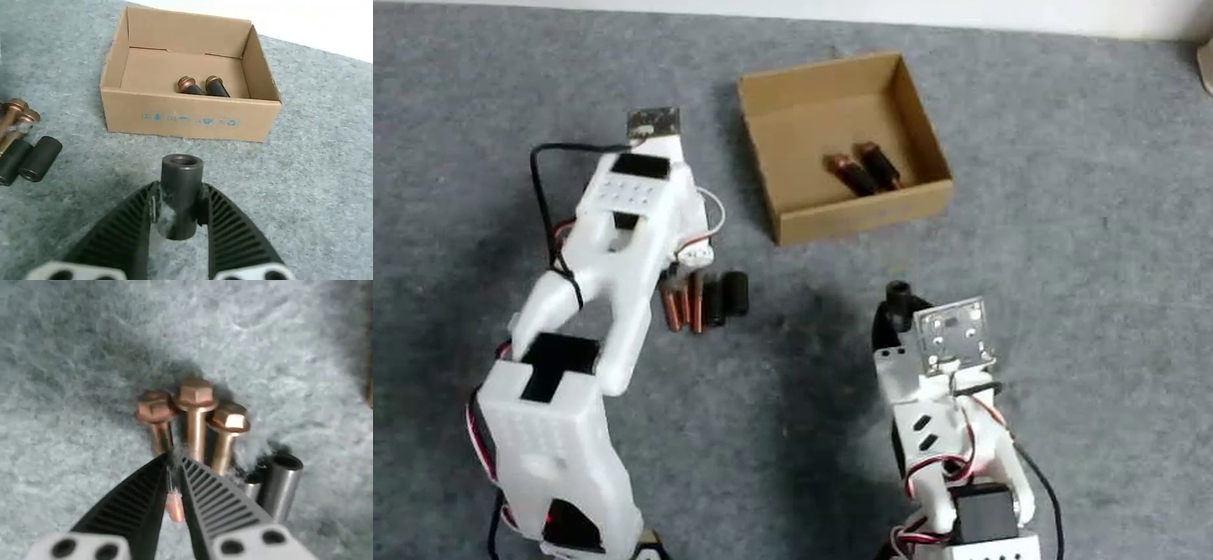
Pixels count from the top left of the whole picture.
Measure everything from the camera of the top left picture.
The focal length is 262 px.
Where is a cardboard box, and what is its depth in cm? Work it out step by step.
Pixel: (186, 119)
Edges: (103, 66), (274, 80)
Apparent size = √((274 - 103)² + (80 - 66)²) = 172 px
Physical size ≈ 15.4 cm
Depth = focal length · physical size / apparent size = 262 · 15.4 / 172 = 23.5 cm
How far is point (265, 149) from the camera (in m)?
0.25
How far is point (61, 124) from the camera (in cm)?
24.0
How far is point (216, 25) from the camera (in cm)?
31.4
